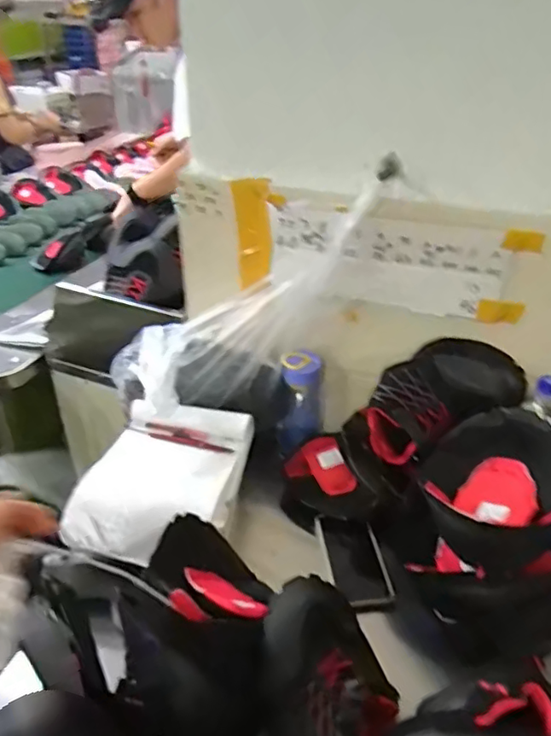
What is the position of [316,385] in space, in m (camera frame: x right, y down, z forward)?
(0.073, 0.031, 1.027)

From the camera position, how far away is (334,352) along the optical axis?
970 millimetres

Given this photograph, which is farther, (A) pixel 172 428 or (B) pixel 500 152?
(A) pixel 172 428

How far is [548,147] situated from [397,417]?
1.314 feet

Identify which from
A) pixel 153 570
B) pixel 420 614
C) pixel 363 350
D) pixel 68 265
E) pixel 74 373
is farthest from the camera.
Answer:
pixel 68 265

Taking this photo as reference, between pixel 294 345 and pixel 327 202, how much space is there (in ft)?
0.75

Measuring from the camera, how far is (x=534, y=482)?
76.5 centimetres

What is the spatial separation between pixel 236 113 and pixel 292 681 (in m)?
0.77

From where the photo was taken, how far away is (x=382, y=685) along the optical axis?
2.097ft

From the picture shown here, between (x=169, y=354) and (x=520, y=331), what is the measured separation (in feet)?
1.74

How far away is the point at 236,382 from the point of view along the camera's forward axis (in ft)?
3.11

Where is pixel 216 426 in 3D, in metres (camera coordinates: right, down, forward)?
(-0.093, 0.091, 0.912)

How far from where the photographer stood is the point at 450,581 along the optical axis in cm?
72.7

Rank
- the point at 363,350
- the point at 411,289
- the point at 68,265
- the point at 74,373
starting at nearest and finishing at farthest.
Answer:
the point at 411,289, the point at 363,350, the point at 74,373, the point at 68,265

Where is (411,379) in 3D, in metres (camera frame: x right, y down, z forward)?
(0.194, 0.016, 0.833)

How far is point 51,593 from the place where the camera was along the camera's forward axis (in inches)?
22.28

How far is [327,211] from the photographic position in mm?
847

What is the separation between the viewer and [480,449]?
80.4cm

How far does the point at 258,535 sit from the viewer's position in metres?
1.01

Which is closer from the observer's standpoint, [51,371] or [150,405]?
[150,405]

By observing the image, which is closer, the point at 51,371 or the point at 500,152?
the point at 500,152

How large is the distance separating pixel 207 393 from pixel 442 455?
1.230 feet

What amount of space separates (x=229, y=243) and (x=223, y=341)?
0.17 m
